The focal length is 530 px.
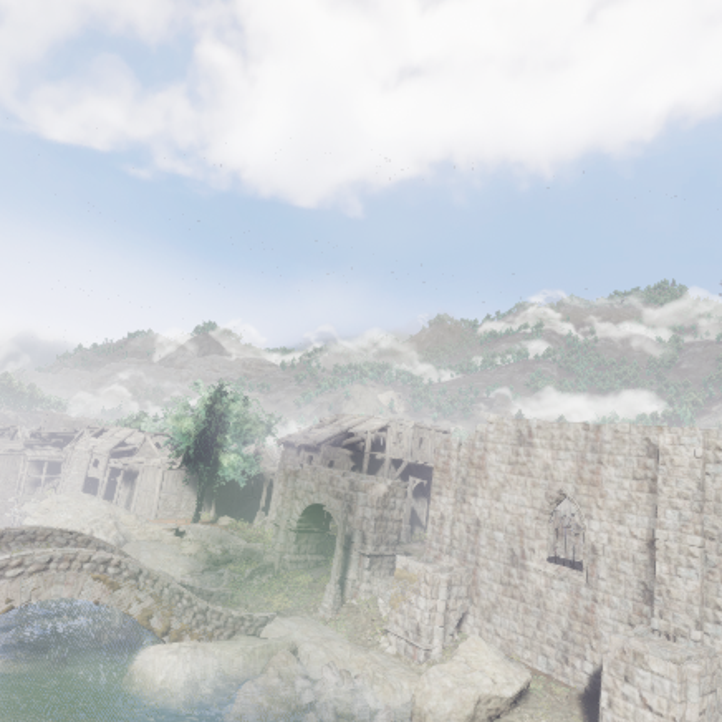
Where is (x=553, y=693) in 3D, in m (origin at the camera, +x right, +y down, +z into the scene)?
(6.78, 12.05, 19.82)

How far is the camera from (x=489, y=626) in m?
22.9

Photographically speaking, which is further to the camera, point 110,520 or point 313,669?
point 110,520

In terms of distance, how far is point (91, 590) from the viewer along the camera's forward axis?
18.4 meters

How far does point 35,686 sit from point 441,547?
56.2ft

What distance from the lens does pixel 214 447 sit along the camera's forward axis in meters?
47.8

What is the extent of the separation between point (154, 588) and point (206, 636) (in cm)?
348

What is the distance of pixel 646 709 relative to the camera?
52.5 ft

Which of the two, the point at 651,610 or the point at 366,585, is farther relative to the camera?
the point at 366,585

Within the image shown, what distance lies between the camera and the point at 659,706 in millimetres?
15804

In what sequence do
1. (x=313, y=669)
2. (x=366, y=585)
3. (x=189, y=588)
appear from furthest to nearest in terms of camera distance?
(x=366, y=585) → (x=189, y=588) → (x=313, y=669)

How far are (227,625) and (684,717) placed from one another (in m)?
16.5

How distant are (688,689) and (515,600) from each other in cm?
718

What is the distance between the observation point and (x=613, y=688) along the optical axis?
16.7 metres

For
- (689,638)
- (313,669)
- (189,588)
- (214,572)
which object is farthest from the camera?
(214,572)

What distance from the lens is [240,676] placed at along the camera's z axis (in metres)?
20.3

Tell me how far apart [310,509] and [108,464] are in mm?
35309

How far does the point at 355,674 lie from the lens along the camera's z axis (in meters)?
20.7

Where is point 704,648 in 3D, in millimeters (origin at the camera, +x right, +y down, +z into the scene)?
(10319, 8856, 17230)

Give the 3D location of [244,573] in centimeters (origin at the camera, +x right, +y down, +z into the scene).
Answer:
(-702, 1270, 3065)

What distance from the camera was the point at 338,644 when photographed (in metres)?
22.5

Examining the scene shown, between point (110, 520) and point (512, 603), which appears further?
point (110, 520)

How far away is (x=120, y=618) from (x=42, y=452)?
5619 cm
